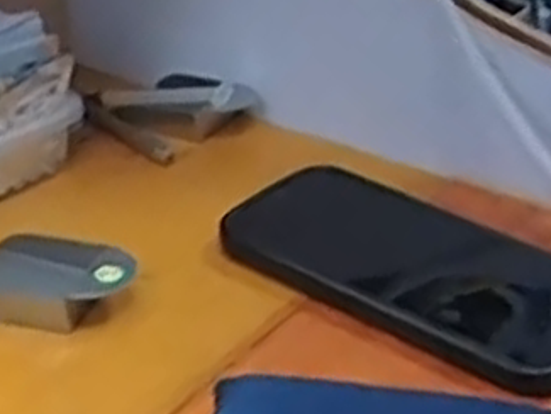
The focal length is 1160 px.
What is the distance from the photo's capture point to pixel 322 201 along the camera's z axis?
54.9cm

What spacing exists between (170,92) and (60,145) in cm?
7.9

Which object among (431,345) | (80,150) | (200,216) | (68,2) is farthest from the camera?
(68,2)

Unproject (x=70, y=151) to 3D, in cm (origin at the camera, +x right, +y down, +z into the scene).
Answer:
(-10.3, -2.8, 57.6)

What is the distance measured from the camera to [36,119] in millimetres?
530

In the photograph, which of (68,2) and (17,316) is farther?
(68,2)

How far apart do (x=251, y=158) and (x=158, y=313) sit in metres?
0.142

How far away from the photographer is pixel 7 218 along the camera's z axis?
0.518m

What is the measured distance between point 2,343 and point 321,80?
228mm

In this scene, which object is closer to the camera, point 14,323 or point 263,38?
point 14,323

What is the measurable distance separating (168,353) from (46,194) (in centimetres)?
13.8

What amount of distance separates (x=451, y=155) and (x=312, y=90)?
0.088m

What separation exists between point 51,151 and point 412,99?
173 millimetres

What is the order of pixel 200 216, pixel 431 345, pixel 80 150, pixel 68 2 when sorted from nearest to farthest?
1. pixel 431 345
2. pixel 200 216
3. pixel 80 150
4. pixel 68 2

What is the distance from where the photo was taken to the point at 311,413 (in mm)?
365

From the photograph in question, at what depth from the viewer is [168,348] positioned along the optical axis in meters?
0.441

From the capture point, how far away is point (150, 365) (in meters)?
0.432

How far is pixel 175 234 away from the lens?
1.681 feet

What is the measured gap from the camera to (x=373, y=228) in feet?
1.769

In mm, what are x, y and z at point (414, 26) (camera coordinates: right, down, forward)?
(62, -81, 524)

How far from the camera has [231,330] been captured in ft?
1.474

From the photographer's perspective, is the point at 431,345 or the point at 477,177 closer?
the point at 431,345

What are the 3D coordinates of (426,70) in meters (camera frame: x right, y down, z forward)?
(0.068, -0.062, 0.531)
